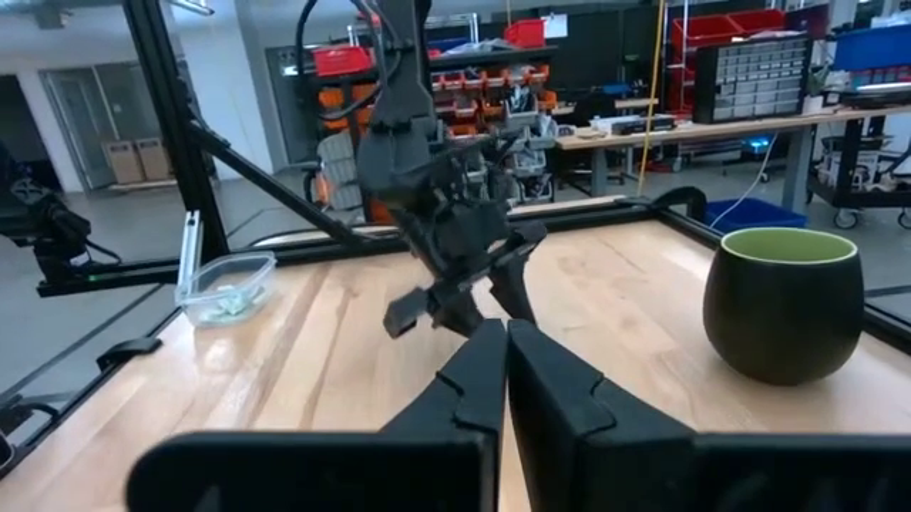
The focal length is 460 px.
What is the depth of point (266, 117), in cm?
469.5
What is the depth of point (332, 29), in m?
4.036
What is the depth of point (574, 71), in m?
3.545
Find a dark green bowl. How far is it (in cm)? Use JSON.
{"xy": [783, 305], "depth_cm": 32.2}
